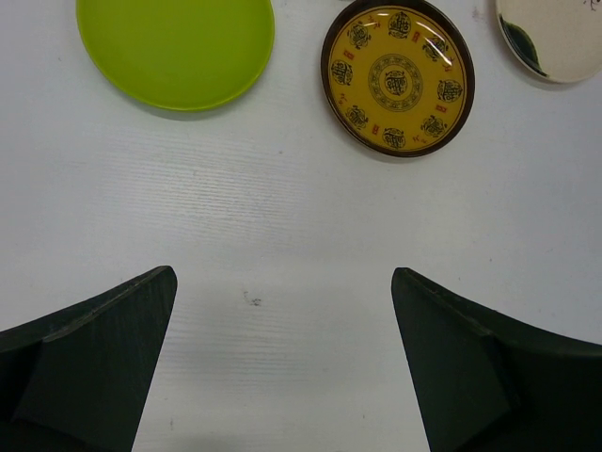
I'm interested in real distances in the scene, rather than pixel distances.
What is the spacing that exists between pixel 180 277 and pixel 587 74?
45.1 cm

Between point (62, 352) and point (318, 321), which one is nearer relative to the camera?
point (62, 352)

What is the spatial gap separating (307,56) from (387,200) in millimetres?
147

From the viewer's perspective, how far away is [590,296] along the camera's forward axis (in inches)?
15.05

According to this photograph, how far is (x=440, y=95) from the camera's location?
1.145ft

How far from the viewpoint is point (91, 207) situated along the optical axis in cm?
28.8

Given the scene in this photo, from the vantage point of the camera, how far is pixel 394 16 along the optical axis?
33.9cm

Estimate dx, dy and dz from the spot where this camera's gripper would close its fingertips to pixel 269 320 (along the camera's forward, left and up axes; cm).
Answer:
(16.5, 1.8, -5.9)

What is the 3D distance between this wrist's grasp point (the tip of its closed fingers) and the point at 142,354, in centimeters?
5.9

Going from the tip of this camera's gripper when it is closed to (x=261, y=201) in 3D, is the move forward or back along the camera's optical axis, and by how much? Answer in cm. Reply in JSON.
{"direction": "forward", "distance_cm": 16.6}

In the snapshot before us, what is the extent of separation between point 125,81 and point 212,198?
11.1 cm

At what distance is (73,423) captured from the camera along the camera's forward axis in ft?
0.27

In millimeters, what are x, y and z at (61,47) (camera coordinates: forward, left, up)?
(286, 186, 145)

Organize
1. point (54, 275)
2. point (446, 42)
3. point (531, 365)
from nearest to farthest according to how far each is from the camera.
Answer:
1. point (531, 365)
2. point (54, 275)
3. point (446, 42)

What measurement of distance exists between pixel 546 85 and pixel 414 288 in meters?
0.38

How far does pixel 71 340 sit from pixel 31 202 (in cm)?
25.4

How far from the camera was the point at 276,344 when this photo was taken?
12.39 inches

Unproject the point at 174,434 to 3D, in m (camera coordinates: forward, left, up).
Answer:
(0.296, 0.100, -0.165)

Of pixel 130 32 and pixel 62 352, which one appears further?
pixel 130 32

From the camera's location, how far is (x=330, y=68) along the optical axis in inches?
12.77

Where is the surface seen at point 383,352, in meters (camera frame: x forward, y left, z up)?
(0.334, -0.078, -0.110)

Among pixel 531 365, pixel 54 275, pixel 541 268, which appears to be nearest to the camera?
pixel 531 365

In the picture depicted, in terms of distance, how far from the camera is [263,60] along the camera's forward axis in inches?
12.02

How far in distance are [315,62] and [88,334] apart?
1.001ft

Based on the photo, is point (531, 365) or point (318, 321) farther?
point (318, 321)

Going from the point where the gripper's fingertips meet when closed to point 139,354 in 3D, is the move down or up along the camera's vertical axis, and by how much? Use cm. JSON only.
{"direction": "down", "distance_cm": 2.2}

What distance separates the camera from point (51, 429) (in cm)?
7.6
